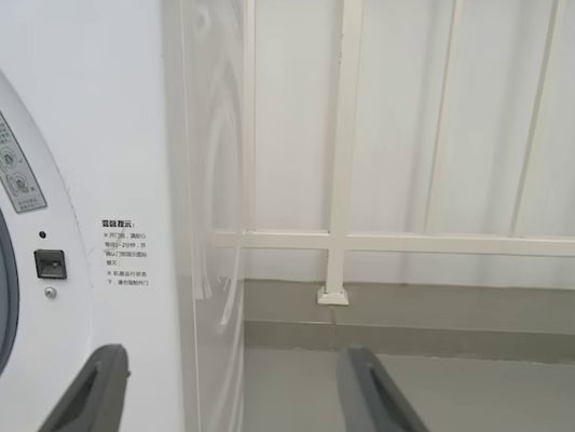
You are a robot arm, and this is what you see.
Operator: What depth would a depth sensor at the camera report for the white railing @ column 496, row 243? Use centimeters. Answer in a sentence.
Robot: The range from the camera to the white railing @ column 496, row 243 is 117.8 centimetres.
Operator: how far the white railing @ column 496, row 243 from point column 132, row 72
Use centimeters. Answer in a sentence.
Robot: As the crow flies, the white railing @ column 496, row 243 to point column 132, row 72 is 102.9 centimetres.
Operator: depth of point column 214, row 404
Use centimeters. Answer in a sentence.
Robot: Measured from the camera, point column 214, row 404 is 49.8 centimetres away.
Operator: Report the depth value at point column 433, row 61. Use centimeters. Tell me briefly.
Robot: The camera depth at point column 433, row 61 is 114.7 centimetres.
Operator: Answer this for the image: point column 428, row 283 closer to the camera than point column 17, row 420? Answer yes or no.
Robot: No.
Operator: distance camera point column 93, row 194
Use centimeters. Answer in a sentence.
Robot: Along the camera's viewing axis, point column 93, row 194 is 32.4 centimetres out.
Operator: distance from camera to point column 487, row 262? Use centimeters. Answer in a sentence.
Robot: The image puts point column 487, row 262 at a depth of 130.8 centimetres.
